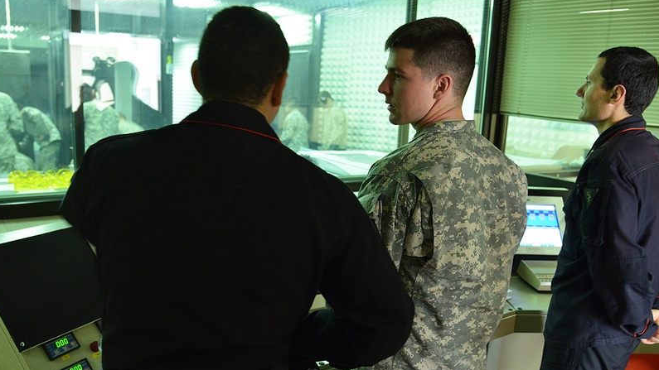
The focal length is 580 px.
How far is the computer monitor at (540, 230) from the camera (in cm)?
256.4
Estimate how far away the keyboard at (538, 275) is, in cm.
245.9
